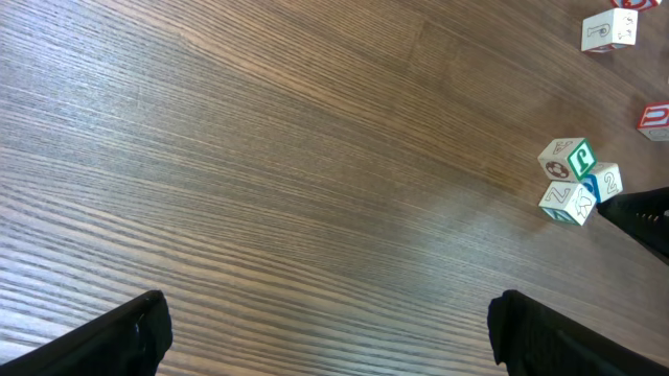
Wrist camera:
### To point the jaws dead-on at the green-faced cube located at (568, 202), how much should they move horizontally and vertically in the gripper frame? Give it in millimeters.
215 mm right, then 75 mm down

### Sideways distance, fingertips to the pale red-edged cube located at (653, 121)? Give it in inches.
13.3 in right

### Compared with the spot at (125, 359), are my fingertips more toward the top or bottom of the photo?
top

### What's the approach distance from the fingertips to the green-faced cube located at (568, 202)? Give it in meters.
approximately 0.202 m

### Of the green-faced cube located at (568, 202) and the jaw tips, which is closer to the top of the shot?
the green-faced cube located at (568, 202)

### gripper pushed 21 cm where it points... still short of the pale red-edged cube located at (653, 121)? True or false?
true

